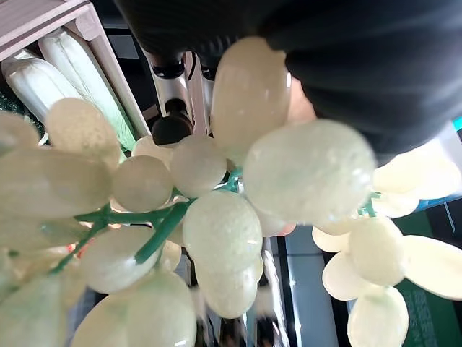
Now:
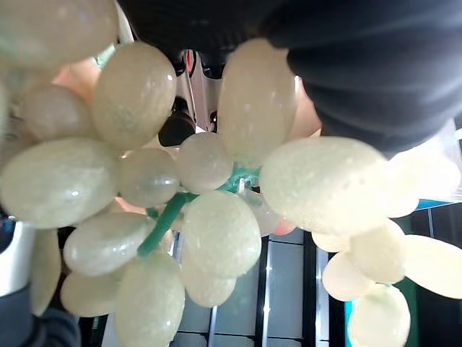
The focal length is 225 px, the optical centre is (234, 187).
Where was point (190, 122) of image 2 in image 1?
on the gripper
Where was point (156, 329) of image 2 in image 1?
out of view
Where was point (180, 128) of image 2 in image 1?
on the gripper
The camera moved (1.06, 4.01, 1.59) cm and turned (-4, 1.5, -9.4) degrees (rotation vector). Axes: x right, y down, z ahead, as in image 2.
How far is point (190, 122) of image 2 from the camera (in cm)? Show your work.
Match in image 1: it moves with the camera, so can't triangulate
Depth ~ 11.0 cm
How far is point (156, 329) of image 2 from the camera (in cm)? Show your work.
Match in image 1: out of view, so can't triangulate
Depth ~ 7.9 cm
